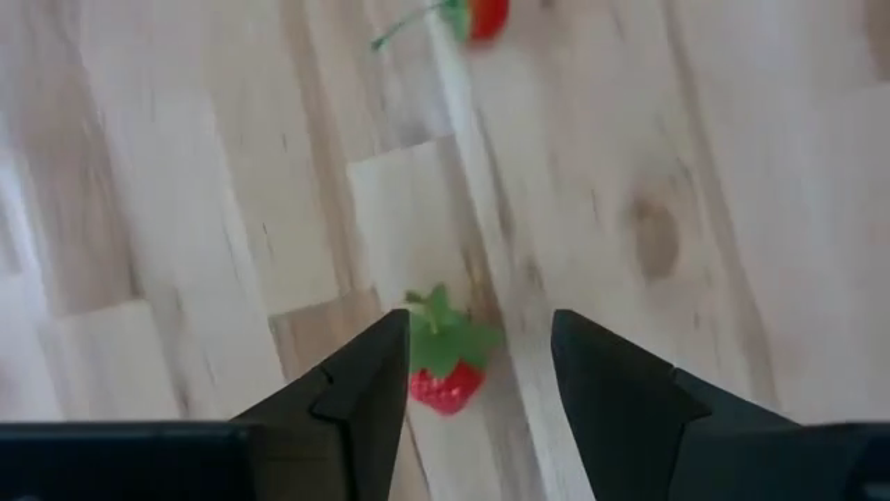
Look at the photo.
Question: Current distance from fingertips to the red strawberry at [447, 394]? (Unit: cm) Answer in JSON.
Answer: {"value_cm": 5.9}

